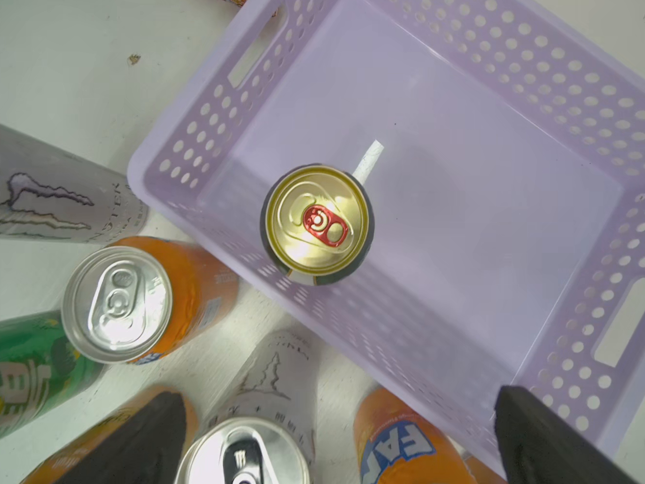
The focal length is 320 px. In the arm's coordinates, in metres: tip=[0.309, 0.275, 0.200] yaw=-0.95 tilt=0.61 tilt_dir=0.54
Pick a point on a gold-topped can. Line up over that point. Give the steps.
Gold-topped can: pixel (316, 224)
Spot straight below the gripper: (310, 330)
Gap right in the picture ≈ 0.002 m
Gap up in the picture ≈ 0.058 m
Picture right, in the arm's axes = (cos(yaw), sin(yaw)) = (cos(-0.95), sin(-0.95)) = (0.582, -0.813)
Picture up, in the arm's axes = (-sin(yaw), cos(yaw)) = (0.813, 0.582)
Move = gap right × picture right + gap up × picture up = 0.002 × (0.582, -0.813) + 0.058 × (0.813, 0.582) = (0.048, 0.032) m
New position = tip + move = (0.309, 0.275) + (0.048, 0.032) = (0.357, 0.307) m
Length of the move = √(0.048² + 0.032²) = 0.058 m
Lined up to begin with (within 0.02 m)? 0.058 ≥ 0.02, so no
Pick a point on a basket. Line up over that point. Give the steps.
Basket: pixel (483, 38)
Spot straight below the gripper: (310, 330)
Gap right in the picture ≈ 0.135 m
Gap up in the picture ≈ 0.204 m
Picture right, in the arm's axes = (cos(yaw), sin(yaw)) = (cos(-0.95), sin(-0.95)) = (0.582, -0.813)
Picture up, in the arm's axes = (-sin(yaw), cos(yaw)) = (0.813, 0.582)
Move = gap right × picture right + gap up × picture up = 0.135 × (0.582, -0.813) + 0.204 × (0.813, 0.582) = (0.244, 0.009) m
New position = tip + move = (0.309, 0.275) + (0.244, 0.009) = (0.553, 0.284) m
Length of the move = √(0.244² + 0.009²) = 0.244 m
Lined up to begin with (within 0.02 m)? 0.244 ≥ 0.02, so no
